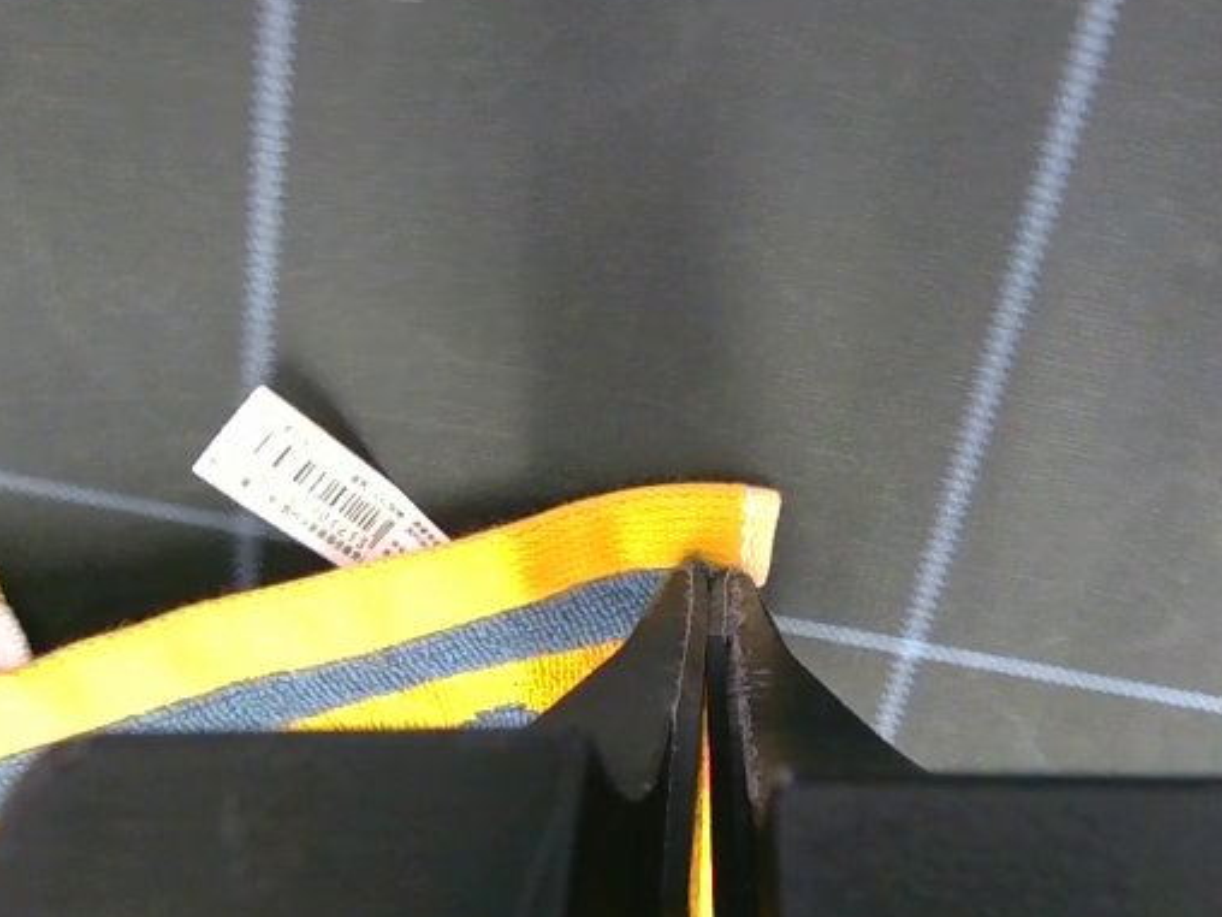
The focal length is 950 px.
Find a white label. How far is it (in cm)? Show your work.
Location: (270, 458)
Opposite edges: (226, 427), (395, 554)
Span in pixels = √((395 − 226)² + (554 − 427)²) = 211 px
Physical span ≈ 3.2 cm
Distance from the camera = focal length × physical span / span in pixels = 950 × 3.2 / 211 = 14.4 cm
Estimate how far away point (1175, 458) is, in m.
0.146
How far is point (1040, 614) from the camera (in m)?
0.154
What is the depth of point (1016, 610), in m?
0.154
